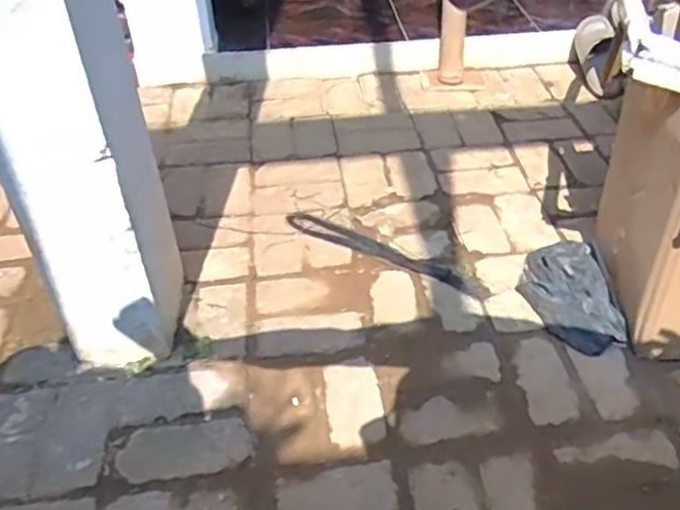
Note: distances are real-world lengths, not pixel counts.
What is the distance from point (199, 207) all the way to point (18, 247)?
0.392 m

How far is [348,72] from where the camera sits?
7.141 feet

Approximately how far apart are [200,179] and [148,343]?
0.608 meters

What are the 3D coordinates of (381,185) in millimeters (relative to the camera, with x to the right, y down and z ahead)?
(101, -170, 1653)

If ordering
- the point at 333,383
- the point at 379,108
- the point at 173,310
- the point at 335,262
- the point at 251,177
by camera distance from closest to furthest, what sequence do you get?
the point at 333,383, the point at 173,310, the point at 335,262, the point at 251,177, the point at 379,108

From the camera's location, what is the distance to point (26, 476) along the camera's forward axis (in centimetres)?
106.1

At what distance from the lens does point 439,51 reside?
6.999 feet

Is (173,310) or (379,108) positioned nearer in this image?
(173,310)

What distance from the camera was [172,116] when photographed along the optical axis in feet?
6.482

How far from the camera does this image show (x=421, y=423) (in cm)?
109.0

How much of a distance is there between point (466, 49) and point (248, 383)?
1396mm

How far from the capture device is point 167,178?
1689mm

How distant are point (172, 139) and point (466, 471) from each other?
4.165 ft

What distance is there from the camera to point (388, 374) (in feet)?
3.849

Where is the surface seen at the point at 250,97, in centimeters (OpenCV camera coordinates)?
(-27.3, -48.4, 209.3)

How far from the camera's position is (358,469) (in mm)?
1026

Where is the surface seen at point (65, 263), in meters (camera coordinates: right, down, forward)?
(-0.431, 0.014, 1.092)

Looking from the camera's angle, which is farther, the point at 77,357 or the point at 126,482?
the point at 77,357

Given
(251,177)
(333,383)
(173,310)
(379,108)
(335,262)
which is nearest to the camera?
(333,383)

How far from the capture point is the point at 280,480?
40.30 inches

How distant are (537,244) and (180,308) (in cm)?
75.2

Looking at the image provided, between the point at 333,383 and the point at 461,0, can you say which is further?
the point at 333,383

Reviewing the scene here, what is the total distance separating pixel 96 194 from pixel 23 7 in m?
0.274
